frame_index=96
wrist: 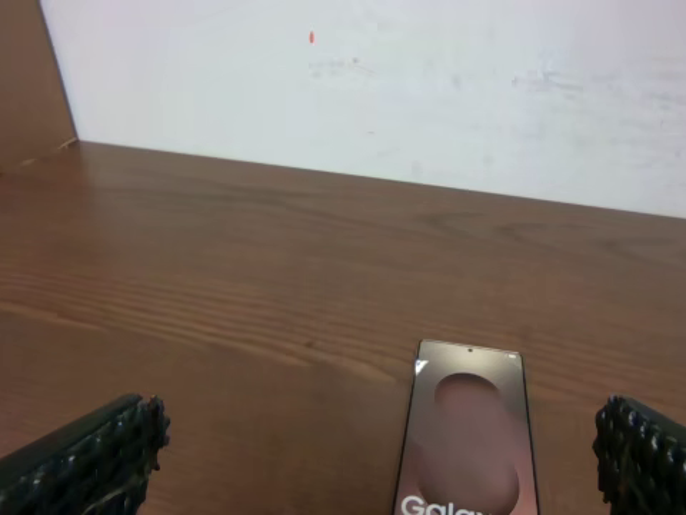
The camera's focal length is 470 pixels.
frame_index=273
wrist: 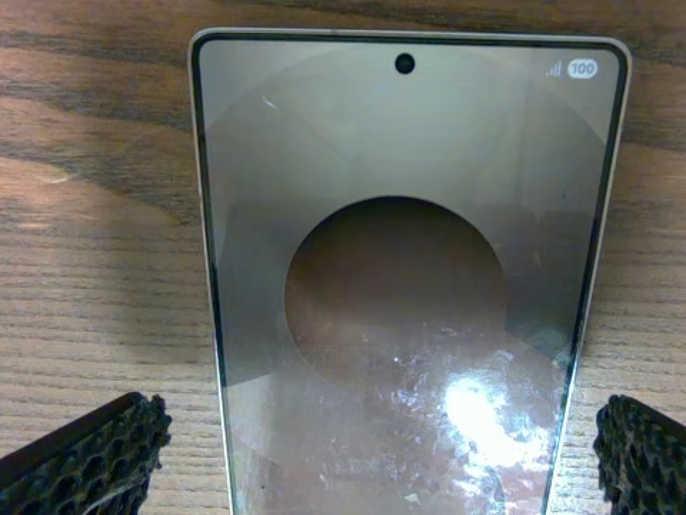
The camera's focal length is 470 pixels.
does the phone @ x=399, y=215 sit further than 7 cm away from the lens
yes
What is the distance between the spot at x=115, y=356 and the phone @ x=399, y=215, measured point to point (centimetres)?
7.8
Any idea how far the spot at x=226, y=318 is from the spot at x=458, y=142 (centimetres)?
5.9
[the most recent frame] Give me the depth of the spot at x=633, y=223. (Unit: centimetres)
9.3
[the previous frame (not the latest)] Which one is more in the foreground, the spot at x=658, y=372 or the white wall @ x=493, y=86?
spot at x=658, y=372
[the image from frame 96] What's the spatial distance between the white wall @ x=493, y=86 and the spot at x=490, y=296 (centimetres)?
26.1
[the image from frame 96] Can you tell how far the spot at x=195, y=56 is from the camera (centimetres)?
59.1
